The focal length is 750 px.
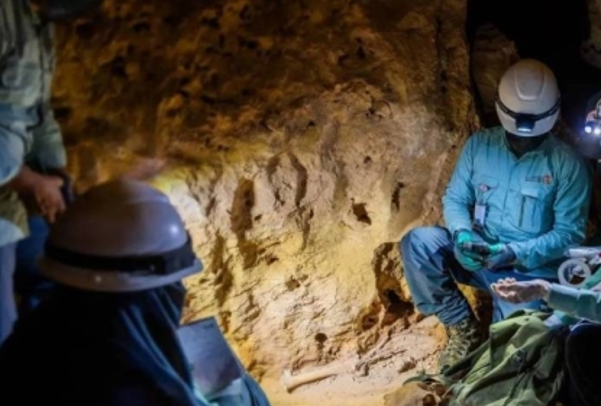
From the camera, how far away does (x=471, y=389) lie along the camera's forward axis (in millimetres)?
4757

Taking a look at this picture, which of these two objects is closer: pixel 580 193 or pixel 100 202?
pixel 100 202

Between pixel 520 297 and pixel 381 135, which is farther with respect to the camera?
pixel 381 135

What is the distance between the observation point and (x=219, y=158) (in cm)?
478

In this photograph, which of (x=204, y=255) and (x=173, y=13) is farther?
(x=204, y=255)

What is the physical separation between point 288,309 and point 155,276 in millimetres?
3209

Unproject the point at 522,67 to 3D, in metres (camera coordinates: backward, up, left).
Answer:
(-5.40, 1.00, -1.63)

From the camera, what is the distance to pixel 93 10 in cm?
370

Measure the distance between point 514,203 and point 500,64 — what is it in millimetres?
1336

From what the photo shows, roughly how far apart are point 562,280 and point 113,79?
10.4ft

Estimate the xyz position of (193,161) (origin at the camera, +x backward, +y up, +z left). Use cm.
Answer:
(-456, 25, 65)

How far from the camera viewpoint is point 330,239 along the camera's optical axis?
5.82 meters

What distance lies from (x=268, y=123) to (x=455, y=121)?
1.71 m

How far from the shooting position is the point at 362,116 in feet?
17.9

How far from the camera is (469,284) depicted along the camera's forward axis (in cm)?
571

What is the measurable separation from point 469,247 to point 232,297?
1.77 m

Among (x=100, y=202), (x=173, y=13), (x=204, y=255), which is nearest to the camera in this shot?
(x=100, y=202)

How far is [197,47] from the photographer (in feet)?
14.5

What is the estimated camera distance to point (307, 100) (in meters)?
5.16

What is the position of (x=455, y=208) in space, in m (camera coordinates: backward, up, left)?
(-5.72, -0.04, -1.20)

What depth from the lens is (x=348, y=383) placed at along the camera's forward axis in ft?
19.1

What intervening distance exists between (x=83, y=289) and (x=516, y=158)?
3761 millimetres

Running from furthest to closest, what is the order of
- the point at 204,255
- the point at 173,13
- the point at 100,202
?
the point at 204,255 > the point at 173,13 > the point at 100,202
